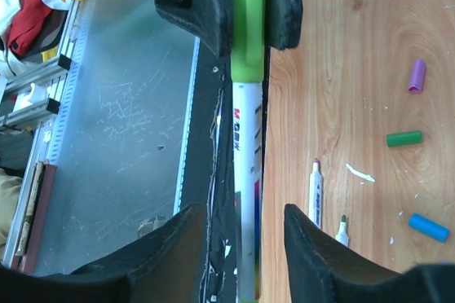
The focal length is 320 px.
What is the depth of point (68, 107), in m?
0.66
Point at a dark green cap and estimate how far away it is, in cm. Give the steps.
Location: (404, 139)
Edges: (387, 141), (421, 136)
Span in pixels = √((421 - 387)² + (141 - 136)²) = 34 px
Real span ≈ 3.0 cm
Distance from the camera = focal length · real span / span in pixels = 320 · 3.0 / 34 = 28.2 cm
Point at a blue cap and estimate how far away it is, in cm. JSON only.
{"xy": [427, 227], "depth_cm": 26.7}
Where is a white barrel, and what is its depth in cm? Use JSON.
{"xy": [245, 165], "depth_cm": 11.4}
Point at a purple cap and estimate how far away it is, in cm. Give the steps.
Location: (416, 75)
Edges: (415, 92), (420, 59)
Span in pixels = √((420 - 415)² + (92 - 59)²) = 33 px
Real span ≈ 3.2 cm
Distance from the camera = focal length · real span / span in pixels = 320 · 3.2 / 33 = 31.0 cm
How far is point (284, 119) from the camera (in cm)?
38.3
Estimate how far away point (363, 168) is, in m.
0.32
